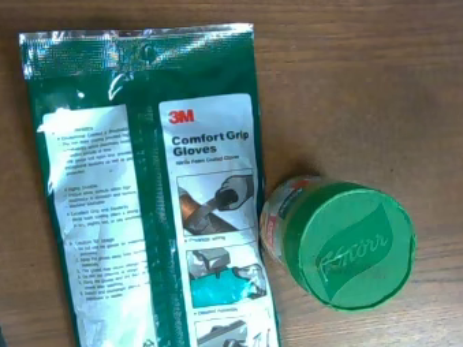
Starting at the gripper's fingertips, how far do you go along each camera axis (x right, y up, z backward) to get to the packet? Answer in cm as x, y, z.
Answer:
(-5.4, 9.0, -17.8)
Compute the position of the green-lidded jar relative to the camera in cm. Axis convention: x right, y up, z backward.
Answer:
(5.3, -2.1, -22.5)
